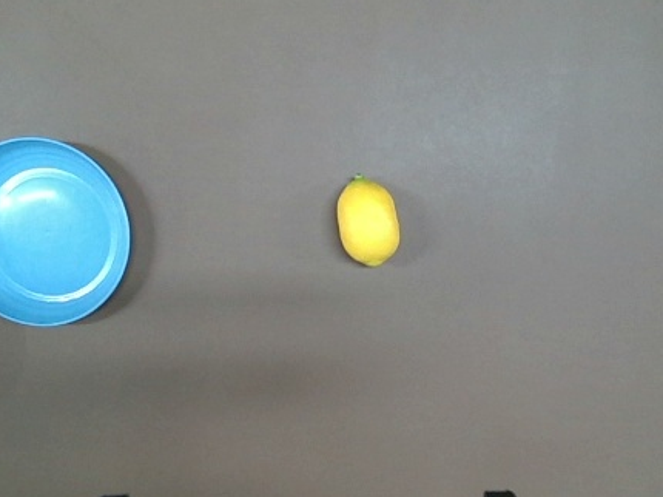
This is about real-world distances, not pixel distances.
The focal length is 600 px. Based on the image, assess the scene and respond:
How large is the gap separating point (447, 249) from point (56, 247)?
420mm

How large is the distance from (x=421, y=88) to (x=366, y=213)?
0.499 feet

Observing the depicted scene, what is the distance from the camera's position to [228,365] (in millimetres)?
656

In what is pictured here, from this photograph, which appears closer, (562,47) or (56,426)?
(562,47)

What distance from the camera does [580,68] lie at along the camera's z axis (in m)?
0.609

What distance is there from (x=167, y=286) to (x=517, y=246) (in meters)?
0.379

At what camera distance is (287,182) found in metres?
0.637

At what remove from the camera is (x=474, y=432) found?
0.646m

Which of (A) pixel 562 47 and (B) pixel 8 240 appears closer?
(A) pixel 562 47

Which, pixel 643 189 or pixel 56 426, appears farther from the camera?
pixel 56 426

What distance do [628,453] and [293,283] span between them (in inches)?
16.37

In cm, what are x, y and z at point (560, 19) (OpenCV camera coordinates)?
(23.1, -23.1, 60.7)

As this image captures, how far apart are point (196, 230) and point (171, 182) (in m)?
0.056

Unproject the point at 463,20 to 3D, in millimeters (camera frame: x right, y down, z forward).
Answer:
(134, -230, 613)

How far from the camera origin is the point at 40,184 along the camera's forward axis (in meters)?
0.645

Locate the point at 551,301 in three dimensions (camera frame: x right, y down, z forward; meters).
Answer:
(0.235, 0.057, 0.630)

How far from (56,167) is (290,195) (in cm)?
24.8

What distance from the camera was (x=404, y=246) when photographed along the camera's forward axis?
0.635 metres

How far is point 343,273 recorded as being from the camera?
0.641 meters

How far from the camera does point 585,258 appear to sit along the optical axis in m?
0.624

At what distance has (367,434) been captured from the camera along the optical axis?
0.654 metres
